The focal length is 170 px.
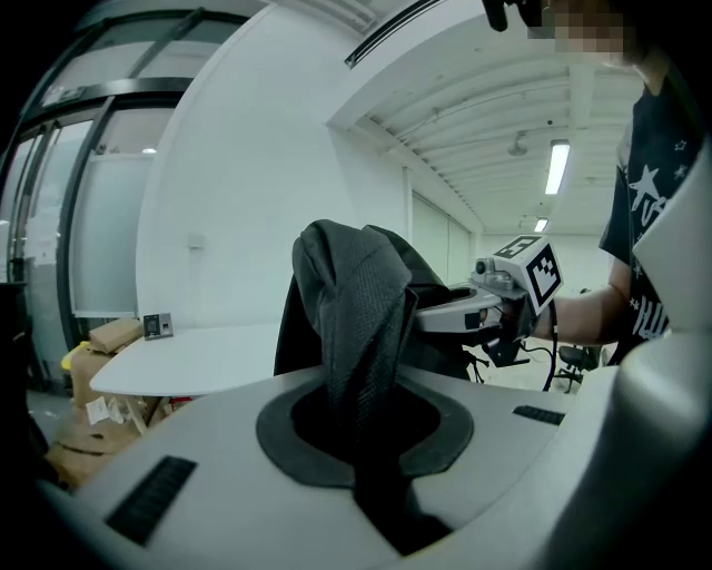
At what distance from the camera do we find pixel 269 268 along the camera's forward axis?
3.458ft

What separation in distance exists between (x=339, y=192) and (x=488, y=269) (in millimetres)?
1420

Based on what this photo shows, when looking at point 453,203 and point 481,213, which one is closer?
point 453,203

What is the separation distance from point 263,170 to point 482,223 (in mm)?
5423

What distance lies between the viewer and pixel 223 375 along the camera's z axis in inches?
27.41

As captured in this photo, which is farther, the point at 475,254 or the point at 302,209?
the point at 475,254

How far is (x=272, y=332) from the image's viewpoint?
35.37 inches

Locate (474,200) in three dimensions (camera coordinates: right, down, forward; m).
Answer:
(2.425, -1.728, 2.871)

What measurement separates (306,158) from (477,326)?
1.51 meters

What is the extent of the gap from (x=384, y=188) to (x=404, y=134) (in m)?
0.71

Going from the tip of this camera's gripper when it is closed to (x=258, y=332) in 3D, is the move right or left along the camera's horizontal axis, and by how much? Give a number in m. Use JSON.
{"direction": "left", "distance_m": 0.569}

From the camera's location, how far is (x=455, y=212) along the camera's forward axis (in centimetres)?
308.4

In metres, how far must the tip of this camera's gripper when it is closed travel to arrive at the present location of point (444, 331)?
0.12

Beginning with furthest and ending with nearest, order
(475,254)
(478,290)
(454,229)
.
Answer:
(475,254) > (454,229) > (478,290)

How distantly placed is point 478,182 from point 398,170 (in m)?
1.56

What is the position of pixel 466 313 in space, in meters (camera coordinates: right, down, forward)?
(0.124, 0.034, 0.170)

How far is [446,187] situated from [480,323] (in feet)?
10.40

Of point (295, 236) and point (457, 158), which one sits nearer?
point (295, 236)

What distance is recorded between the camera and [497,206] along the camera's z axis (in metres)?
2.85

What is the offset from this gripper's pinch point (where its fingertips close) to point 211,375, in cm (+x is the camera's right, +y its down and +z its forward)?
(-78.7, 43.8, 55.1)

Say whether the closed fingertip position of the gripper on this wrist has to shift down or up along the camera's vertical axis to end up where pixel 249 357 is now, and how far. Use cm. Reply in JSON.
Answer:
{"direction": "down", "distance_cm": 36.3}

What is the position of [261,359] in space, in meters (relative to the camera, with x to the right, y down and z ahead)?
(-0.551, 0.433, 0.842)

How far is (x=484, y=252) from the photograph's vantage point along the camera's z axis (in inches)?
169.44

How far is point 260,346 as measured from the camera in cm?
84.4

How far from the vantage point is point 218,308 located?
2.812 ft

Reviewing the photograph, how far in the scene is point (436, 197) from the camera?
8.272 ft

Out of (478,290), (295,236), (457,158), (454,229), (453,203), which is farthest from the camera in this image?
(454,229)
